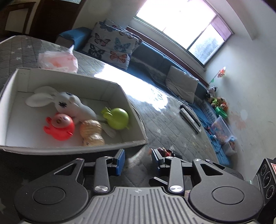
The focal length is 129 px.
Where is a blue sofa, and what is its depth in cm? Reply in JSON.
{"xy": [155, 58], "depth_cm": 178.3}
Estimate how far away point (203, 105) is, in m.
2.173
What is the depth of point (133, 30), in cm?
162.5
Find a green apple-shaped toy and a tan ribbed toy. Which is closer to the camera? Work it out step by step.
Green apple-shaped toy: at (118, 118), depth ~ 26.9 cm
Tan ribbed toy: at (91, 132), depth ~ 22.6 cm
Comparison: 22.6 < 26.9
Closer to the camera: tan ribbed toy
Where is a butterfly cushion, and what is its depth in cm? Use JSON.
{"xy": [112, 46], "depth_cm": 132.8}
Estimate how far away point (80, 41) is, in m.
1.047
